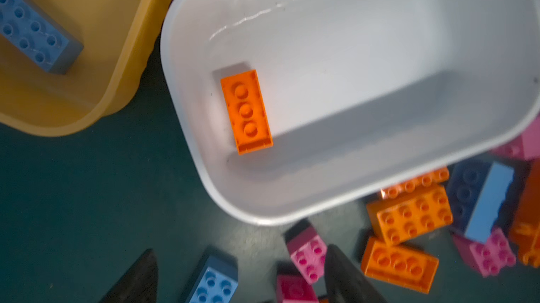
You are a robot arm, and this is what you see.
[request] If you index the photo as a matrix with rows counted from the top, does the orange brick at pixel column 242, row 93 sit in an earlier row than the blue brick at pixel column 16, row 16?
[reply] no
[request] After swapping the orange brick at pixel column 242, row 93 with the orange lego at pixel column 402, row 266, is the orange lego at pixel column 402, row 266 on the right or left side of the orange brick at pixel column 242, row 93, as seen by the camera?
[reply] left
[request] To start with the leftmost of the two items in the image, which should the arm pick up, the orange lego at pixel column 402, row 266 or the blue brick at pixel column 16, row 16?
[reply] the blue brick
[request] If the blue brick at pixel column 16, row 16 is handed over to where the orange brick at pixel column 242, row 93 sits, which way does it travel in the image, right or left?
[reply] right
[request] Were the photo printed and hung upside down on a wall, which of the orange lego at pixel column 402, row 266 or the blue brick at pixel column 16, row 16 would be seen nearer the floor?
[reply] the blue brick
